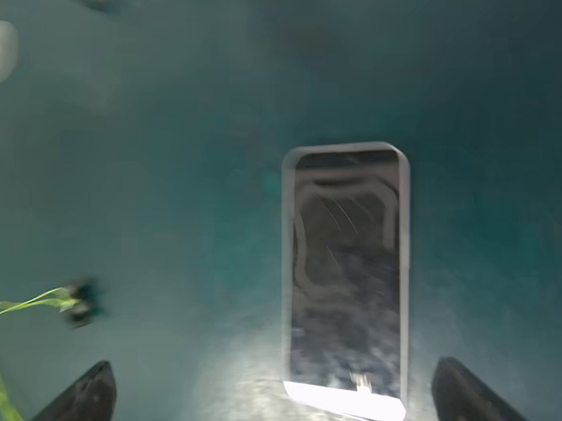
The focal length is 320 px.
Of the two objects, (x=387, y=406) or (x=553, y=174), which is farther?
(x=387, y=406)

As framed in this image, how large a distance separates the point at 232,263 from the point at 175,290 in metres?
0.06

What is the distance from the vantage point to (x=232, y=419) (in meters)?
0.23

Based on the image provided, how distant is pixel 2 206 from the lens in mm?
360

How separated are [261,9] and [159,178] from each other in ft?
0.48

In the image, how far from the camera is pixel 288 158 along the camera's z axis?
222 millimetres

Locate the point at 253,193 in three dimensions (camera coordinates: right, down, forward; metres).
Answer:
(-0.020, -0.012, 0.233)

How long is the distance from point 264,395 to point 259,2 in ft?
0.86

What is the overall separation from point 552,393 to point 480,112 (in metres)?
0.14

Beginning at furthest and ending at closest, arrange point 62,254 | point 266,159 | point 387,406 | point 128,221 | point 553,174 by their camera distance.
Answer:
point 62,254
point 128,221
point 266,159
point 387,406
point 553,174

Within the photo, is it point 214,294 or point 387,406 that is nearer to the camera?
point 387,406

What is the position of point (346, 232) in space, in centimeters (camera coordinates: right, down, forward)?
(4.0, 1.2, 20.2)

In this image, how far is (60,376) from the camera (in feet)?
1.01

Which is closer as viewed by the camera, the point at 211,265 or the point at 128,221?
the point at 211,265

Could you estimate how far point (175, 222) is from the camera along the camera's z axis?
0.853 feet

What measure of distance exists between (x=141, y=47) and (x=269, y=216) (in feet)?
0.62

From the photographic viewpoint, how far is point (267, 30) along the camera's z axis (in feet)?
0.76

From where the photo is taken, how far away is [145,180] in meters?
0.27

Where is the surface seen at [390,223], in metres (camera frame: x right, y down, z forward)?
(0.063, 0.007, 0.192)

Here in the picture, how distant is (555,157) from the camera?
167 mm

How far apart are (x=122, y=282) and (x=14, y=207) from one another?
0.18 metres

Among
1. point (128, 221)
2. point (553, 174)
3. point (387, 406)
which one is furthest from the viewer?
point (128, 221)

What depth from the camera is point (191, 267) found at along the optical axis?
0.830ft
